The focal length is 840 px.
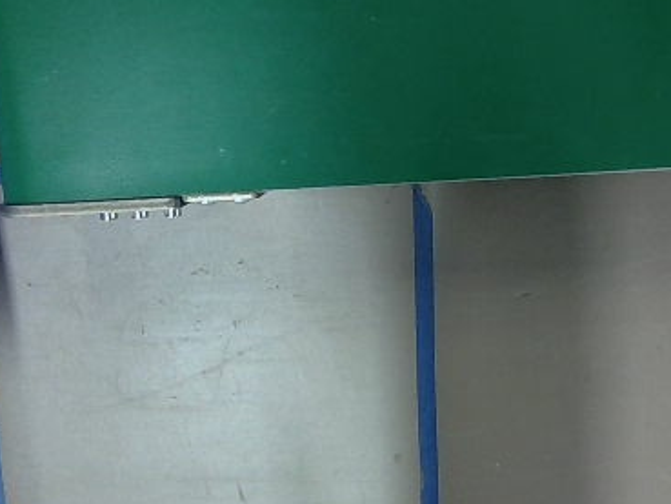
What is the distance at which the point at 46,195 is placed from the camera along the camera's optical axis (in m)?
0.375

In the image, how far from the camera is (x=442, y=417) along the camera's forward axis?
455 mm

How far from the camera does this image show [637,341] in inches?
17.44

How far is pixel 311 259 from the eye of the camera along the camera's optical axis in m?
0.444

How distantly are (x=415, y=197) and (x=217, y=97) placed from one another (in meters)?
0.122

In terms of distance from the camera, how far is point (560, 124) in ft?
1.170

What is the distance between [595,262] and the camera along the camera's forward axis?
43.7 centimetres

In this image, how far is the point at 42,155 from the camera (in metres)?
0.372

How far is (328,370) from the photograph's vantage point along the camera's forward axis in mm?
454

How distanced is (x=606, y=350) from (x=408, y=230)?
0.125 metres

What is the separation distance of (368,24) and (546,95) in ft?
0.266

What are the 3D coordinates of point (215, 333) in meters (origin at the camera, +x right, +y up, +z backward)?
(-0.064, -0.044, -0.454)

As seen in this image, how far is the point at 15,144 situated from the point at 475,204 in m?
0.220

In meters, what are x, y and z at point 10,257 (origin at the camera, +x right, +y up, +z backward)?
(-0.170, -0.003, -0.451)

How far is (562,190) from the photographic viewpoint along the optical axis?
0.432 meters

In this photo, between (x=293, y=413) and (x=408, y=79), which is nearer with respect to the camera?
(x=408, y=79)

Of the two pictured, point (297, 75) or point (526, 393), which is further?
point (526, 393)

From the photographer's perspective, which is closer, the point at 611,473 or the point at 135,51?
the point at 135,51

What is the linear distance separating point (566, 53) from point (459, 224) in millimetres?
114

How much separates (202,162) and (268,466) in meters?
0.185

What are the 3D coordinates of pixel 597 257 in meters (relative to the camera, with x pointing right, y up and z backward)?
(0.138, -0.003, -0.436)
